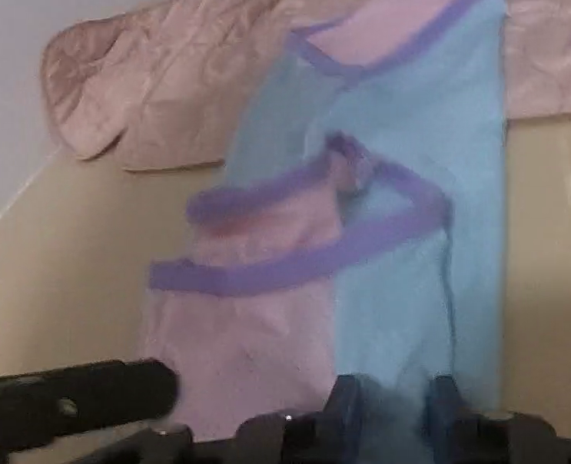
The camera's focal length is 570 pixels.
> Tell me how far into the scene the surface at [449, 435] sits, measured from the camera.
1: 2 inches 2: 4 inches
2: 4 inches
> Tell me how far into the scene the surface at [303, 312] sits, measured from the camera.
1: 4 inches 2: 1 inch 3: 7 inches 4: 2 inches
3: 7 inches
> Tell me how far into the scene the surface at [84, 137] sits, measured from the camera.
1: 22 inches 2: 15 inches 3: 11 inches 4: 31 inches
1: 22 inches
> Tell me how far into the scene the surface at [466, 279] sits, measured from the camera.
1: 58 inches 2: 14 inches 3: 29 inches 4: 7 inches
4: 7 inches
